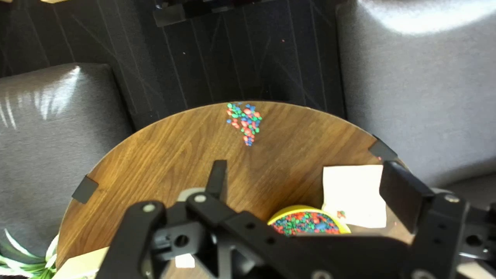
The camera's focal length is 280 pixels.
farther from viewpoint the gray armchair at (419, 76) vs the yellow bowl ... the gray armchair
